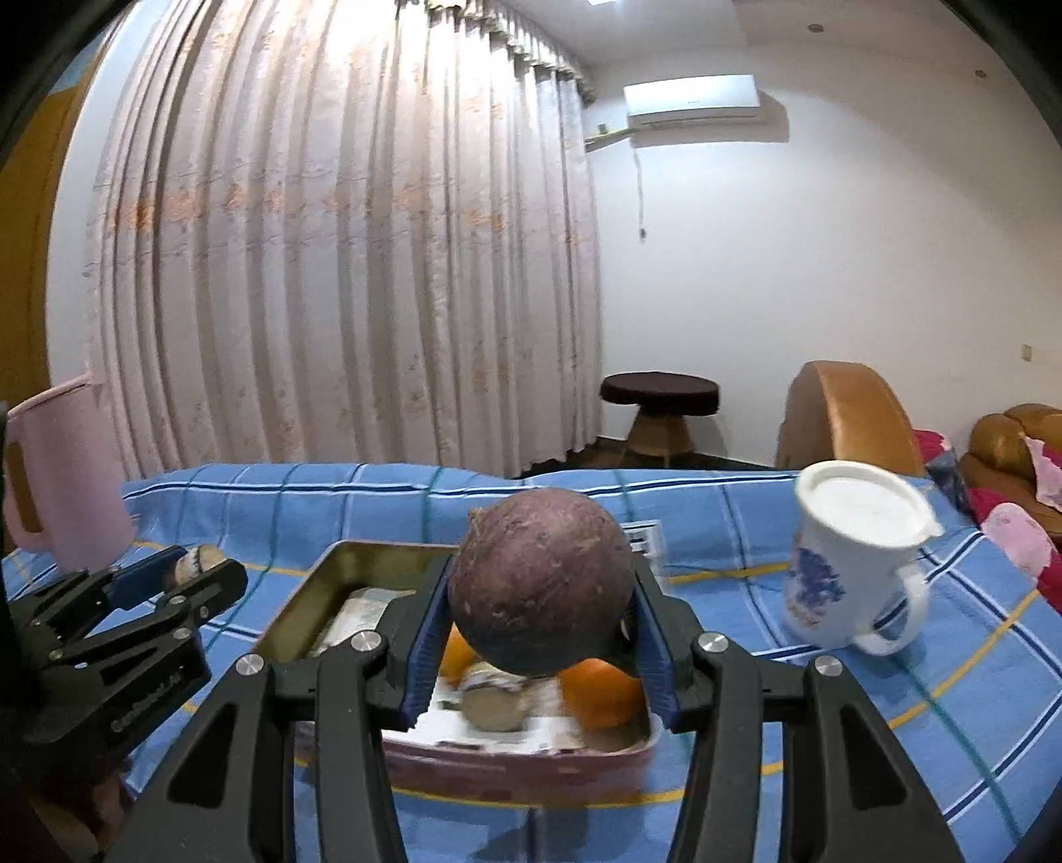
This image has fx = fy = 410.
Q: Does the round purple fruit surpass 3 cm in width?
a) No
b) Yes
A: b
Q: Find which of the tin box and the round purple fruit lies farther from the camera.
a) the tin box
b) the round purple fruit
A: a
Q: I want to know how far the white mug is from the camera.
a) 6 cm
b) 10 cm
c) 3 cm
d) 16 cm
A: d
